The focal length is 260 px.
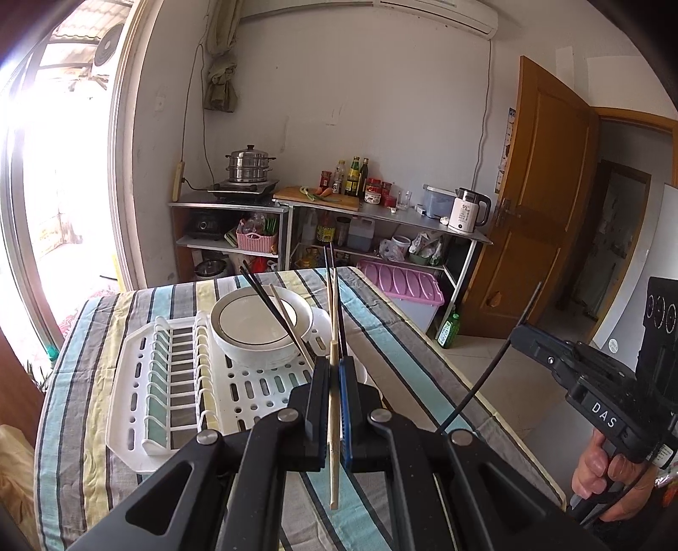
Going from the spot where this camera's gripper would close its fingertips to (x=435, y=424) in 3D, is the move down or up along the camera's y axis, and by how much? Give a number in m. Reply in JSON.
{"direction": "down", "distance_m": 0.156}

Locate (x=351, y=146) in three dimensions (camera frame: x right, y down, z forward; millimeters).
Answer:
(98, -952, 1457)

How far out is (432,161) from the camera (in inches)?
56.99

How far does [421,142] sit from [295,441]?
5.796ft

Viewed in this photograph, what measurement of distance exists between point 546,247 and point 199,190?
2.31 metres

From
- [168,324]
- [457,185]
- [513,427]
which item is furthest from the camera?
[457,185]

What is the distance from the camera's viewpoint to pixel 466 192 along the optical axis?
45.28 inches

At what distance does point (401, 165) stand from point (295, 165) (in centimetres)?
69.2

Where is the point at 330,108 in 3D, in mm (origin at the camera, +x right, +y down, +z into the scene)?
(-33, -1189, 1337)

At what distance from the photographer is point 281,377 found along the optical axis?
37.2 centimetres

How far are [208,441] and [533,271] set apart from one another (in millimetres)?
1940

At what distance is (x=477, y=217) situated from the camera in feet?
3.96

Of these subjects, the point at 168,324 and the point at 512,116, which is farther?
the point at 512,116

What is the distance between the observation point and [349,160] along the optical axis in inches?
59.18

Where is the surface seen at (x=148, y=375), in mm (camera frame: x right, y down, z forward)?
(-284, 119, 305)

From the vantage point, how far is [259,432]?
68 mm

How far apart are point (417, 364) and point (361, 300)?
20.8 cm

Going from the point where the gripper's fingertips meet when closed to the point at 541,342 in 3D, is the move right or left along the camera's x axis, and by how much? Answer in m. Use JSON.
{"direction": "right", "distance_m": 0.147}

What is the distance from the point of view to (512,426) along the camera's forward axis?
42.39 inches

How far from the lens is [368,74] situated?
3.900ft

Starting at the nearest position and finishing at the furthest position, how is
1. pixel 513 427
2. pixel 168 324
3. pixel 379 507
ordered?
pixel 379 507 < pixel 168 324 < pixel 513 427

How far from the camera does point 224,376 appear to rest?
352 mm

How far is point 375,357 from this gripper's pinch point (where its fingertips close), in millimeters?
330

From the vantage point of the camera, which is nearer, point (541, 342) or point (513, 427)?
point (541, 342)

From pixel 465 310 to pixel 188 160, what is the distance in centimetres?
201.4

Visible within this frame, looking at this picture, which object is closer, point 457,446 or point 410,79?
point 457,446

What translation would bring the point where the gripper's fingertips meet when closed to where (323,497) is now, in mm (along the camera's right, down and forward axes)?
(-14, 193, 101)
